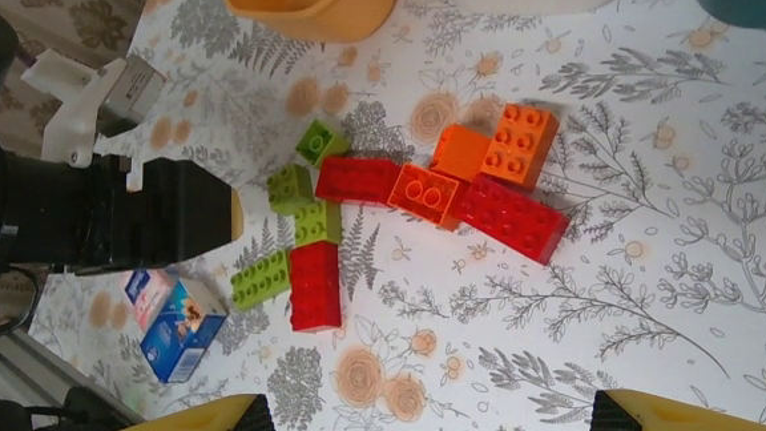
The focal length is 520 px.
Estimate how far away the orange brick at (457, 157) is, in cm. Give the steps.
True span ≈ 3.2 cm
Edges: (451, 174), (469, 129)
Span in the image = sqrt((469 - 451)^2 + (174 - 129)^2) = 48 px
Depth = focal length * true span / span in the image = 520 * 3.2 / 48 = 34.7 cm
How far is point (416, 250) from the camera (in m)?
0.365
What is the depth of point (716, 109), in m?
0.286
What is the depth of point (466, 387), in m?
0.322
